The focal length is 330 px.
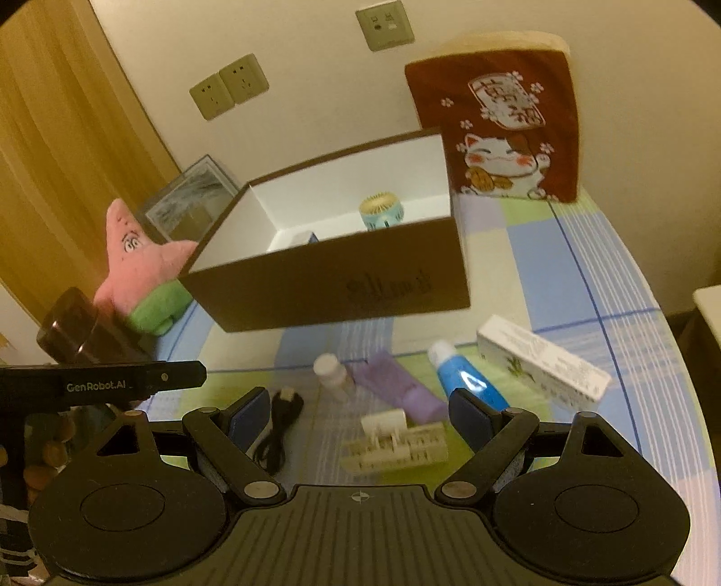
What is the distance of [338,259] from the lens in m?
0.322

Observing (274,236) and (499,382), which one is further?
(274,236)

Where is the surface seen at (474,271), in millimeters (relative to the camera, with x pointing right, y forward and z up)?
(134, 380, 48)

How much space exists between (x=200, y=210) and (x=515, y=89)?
63.3 centimetres

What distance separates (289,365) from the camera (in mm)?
386

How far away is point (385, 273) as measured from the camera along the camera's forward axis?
1.075 ft

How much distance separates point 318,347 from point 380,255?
14.0cm

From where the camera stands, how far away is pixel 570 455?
61 millimetres

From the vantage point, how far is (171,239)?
2.008 ft

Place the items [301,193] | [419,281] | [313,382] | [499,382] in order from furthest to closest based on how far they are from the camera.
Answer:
1. [301,193]
2. [313,382]
3. [419,281]
4. [499,382]

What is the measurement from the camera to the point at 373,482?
26.0 cm

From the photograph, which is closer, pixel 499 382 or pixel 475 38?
pixel 499 382

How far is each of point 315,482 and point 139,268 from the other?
429mm

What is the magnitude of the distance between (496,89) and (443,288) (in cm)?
27.3

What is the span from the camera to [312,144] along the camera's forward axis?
63.8 centimetres

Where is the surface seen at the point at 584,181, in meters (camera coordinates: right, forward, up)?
(0.504, 0.593, 0.292)

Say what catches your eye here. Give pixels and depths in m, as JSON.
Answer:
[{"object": "clip", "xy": [397, 443], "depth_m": 0.235}]

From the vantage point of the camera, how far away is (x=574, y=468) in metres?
0.057
